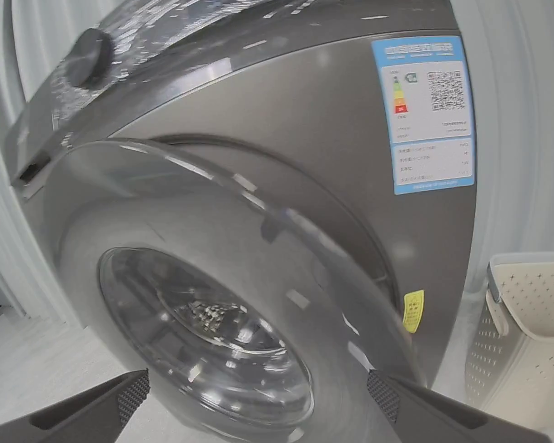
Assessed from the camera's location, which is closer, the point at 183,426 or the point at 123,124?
the point at 123,124

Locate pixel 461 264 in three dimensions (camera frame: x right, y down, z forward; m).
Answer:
(0.167, 0.033, 0.181)

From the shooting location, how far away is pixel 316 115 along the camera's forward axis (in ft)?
0.545

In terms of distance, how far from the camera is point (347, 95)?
0.156 m

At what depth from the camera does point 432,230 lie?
7.00 inches

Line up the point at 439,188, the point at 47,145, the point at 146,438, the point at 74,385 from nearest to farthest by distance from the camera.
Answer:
the point at 439,188
the point at 47,145
the point at 146,438
the point at 74,385

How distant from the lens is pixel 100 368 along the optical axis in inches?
30.40

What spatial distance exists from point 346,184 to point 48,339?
2011mm

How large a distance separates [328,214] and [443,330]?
18.1cm

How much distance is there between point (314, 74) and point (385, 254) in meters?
0.153

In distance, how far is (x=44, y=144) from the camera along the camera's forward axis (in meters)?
0.208

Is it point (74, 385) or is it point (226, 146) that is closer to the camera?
point (226, 146)

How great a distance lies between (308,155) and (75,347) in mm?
1589

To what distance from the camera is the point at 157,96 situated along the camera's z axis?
17.6cm

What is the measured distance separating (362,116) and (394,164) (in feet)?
0.138

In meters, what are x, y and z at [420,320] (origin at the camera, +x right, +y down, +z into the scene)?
(0.149, 0.096, 0.208)

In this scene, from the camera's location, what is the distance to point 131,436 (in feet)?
1.529

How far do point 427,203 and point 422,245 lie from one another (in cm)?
3.7

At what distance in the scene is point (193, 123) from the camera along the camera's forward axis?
0.601 feet

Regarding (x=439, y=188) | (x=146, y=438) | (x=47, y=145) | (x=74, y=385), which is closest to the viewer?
(x=439, y=188)

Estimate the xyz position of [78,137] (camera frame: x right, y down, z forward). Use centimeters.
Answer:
(-21.4, -10.1, 20.3)

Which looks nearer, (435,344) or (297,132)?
(297,132)

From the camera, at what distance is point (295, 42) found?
0.147m
